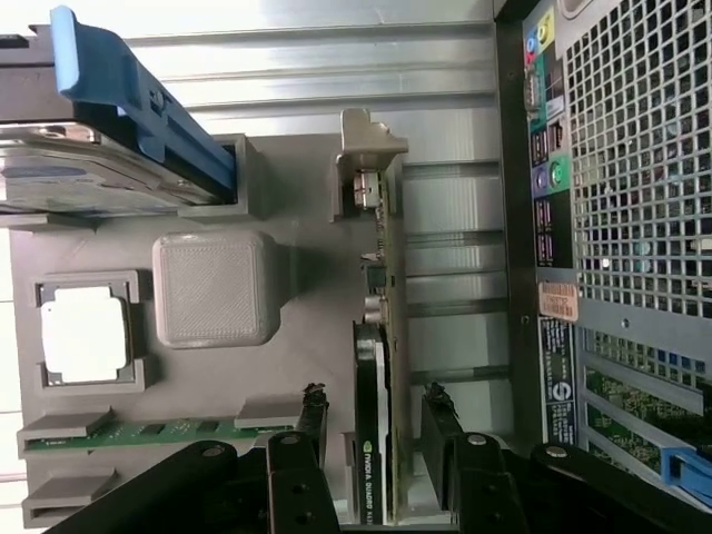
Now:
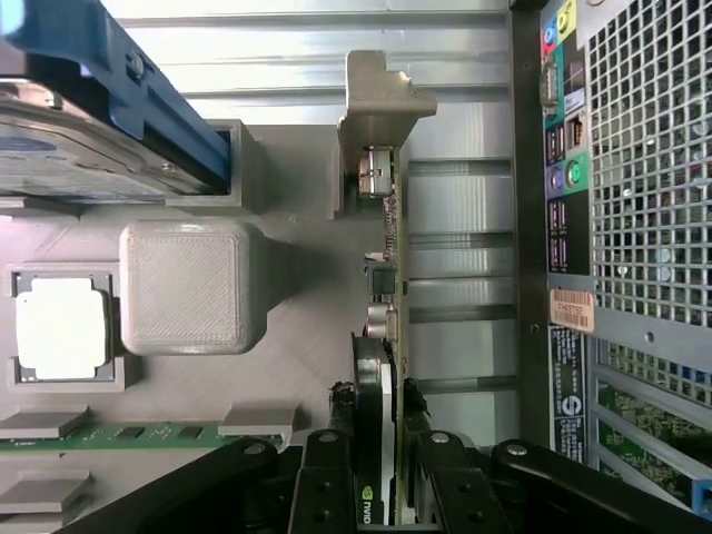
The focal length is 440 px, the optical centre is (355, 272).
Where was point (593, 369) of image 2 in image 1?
[581, 357]
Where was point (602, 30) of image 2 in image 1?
[577, 42]
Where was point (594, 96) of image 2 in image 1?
[572, 102]
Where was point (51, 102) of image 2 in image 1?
[92, 138]
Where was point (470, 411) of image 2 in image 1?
[467, 400]
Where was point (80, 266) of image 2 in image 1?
[98, 275]
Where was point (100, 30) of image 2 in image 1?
[133, 77]
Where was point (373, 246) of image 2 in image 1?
[368, 247]
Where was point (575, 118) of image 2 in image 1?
[556, 123]
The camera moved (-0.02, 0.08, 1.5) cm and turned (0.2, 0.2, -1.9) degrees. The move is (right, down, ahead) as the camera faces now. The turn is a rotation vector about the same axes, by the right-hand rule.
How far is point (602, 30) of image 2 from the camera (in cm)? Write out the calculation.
Match in image 1: (577, 42)
Lens distortion: small
Without the rotation = (577, 42) rotated by (-0.2, -0.2, 1.9) degrees = (582, 52)
Disparity in y = 52 - 30 = 22 px
Pixels from centre = 52 - 272 = -220 px
Depth = (focal length * move down - pixels from centre * move ahead) / disparity = (440 * 0.08 - (-220) * 1.5) / 22 = (35.2 - (-330)) / 22 = 365.2 / 22 = 16.6 cm
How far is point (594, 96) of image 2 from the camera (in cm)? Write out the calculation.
Match in image 1: (572, 102)
Lens distortion: small
Without the rotation = (572, 102) rotated by (-0.2, -0.2, 1.9) degrees = (575, 111)
Disparity in x = 575 - 594 = -19 px
Pixels from centre = 575 - 355 = 220 px
Depth = (focal length * move right - pixels from centre * move ahead) / disparity = (440 * (-0.02) - 220 * 1.5) / (-19) = (-8.8 - 330) / (-19) = -338.8 / (-19) = 17.8 cm
